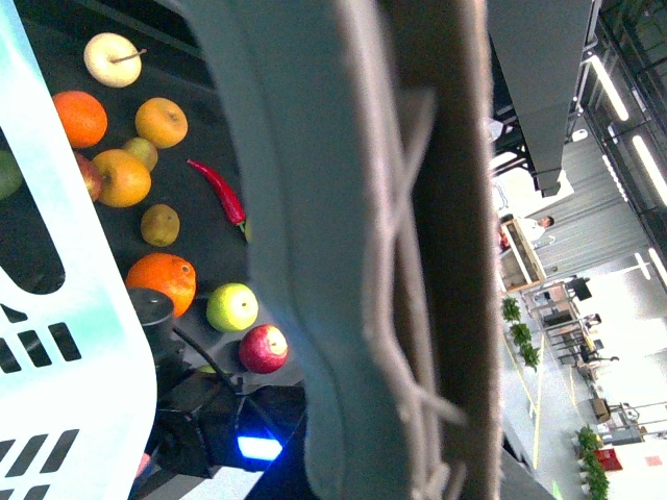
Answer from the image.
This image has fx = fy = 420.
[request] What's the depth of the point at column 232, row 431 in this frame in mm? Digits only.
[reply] 320
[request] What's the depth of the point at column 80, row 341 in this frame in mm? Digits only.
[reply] 217
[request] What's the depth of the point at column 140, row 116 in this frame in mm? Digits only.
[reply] 660
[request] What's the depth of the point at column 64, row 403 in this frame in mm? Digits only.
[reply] 223
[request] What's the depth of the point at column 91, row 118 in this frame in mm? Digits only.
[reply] 549
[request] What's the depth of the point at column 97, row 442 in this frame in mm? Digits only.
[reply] 201
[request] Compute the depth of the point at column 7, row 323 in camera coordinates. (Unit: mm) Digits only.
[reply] 226
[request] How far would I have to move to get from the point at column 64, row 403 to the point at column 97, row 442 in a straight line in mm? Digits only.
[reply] 40
